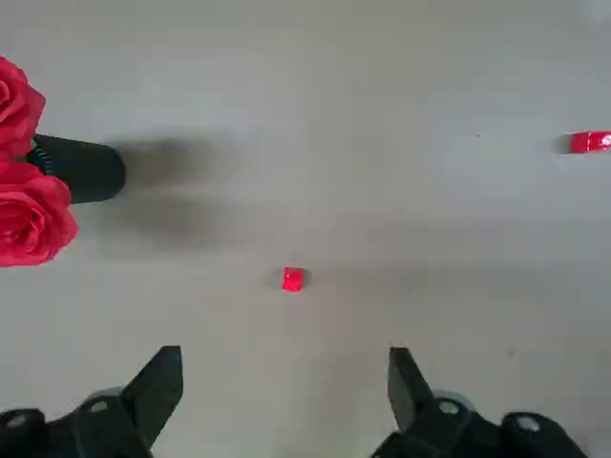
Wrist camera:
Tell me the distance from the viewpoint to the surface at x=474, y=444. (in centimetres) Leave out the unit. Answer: 9.1
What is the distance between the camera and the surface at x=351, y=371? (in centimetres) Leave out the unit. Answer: 68.8
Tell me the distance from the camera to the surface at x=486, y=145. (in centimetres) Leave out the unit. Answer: 62.8
